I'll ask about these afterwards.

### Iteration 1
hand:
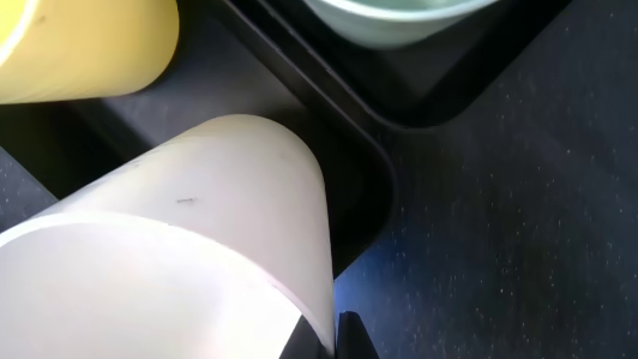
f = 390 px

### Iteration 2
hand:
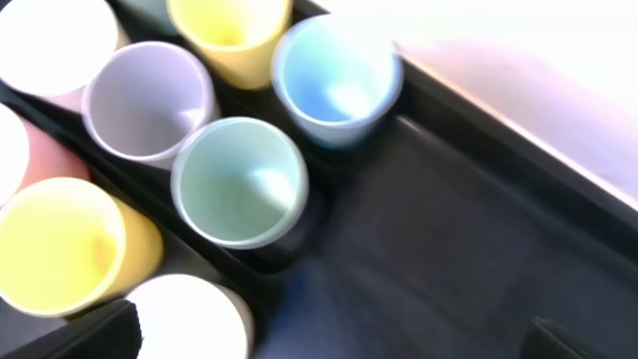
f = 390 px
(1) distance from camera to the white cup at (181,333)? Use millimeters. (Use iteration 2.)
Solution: ~211mm
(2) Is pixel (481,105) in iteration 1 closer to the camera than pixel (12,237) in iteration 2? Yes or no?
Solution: yes
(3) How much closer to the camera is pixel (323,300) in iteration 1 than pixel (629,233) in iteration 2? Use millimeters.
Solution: 194mm
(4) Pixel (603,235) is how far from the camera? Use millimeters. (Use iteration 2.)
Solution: ~295mm
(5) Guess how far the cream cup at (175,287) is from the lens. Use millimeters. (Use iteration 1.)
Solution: ~117mm
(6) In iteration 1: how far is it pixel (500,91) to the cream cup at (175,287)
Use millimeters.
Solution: ~136mm
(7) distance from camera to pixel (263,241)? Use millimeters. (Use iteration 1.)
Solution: ~75mm
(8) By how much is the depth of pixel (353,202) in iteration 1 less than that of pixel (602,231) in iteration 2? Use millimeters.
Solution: 130mm
